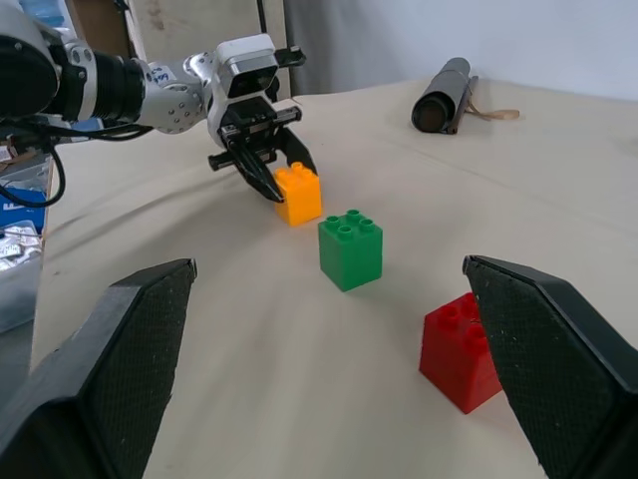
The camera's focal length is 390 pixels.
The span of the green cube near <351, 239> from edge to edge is 4 centimeters.
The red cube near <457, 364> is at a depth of 17 centimeters.
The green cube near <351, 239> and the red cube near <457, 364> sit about 10 centimeters from each other.
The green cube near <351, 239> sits 24 centimeters from the camera.
